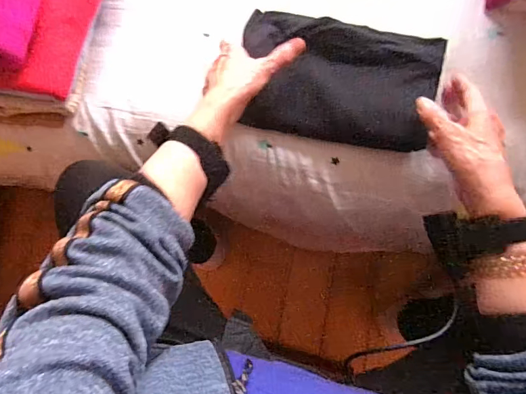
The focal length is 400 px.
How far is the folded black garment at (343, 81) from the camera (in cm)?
50.1
